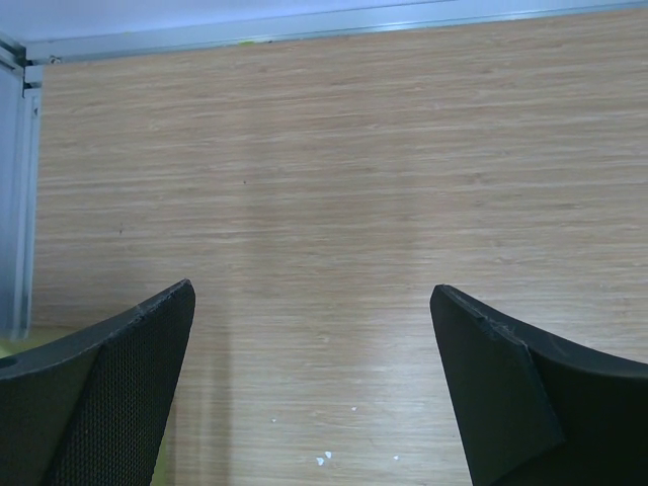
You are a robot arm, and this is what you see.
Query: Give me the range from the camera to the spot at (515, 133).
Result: Approx. 39 cm
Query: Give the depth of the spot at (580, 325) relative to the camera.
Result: Approx. 37 cm
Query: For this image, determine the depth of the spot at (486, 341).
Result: Approx. 10 cm
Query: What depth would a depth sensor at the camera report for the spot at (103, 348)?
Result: Approx. 9 cm
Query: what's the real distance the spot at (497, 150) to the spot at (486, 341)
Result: Approx. 33 cm
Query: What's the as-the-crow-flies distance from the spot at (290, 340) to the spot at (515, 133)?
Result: Approx. 31 cm
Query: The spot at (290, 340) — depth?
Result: Approx. 40 cm
